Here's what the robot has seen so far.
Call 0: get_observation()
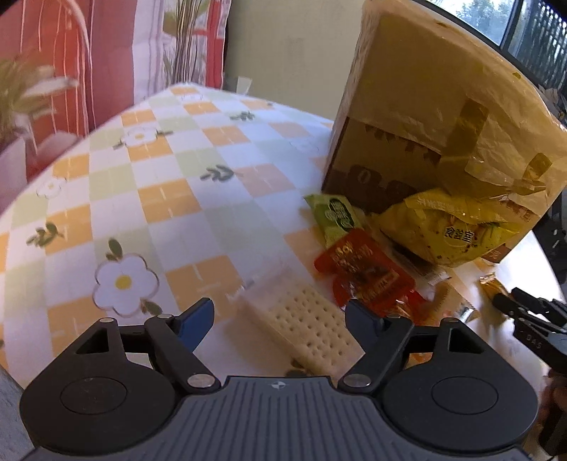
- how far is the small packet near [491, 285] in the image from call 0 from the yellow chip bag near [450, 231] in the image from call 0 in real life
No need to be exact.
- about 15 cm
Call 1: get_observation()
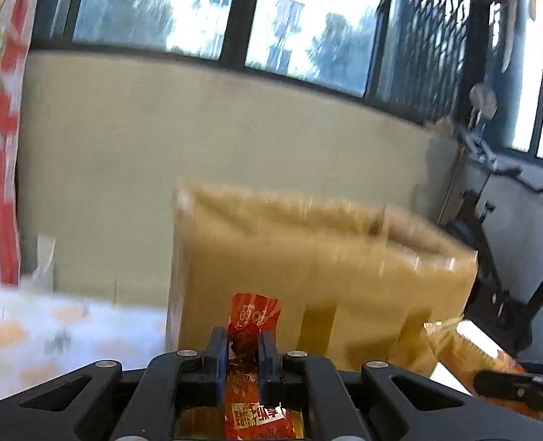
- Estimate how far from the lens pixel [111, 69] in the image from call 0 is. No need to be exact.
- about 32 cm
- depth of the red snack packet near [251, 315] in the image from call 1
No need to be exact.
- about 15 cm
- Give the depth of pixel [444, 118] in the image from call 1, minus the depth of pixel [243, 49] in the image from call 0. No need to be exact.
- 80 cm
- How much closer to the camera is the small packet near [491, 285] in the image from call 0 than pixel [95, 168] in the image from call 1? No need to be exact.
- 107 cm
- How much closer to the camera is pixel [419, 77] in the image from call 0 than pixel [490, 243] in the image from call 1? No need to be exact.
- 157 cm
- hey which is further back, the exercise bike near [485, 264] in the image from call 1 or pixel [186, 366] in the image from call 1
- the exercise bike near [485, 264] in the image from call 1
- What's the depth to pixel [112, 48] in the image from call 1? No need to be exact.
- about 132 cm
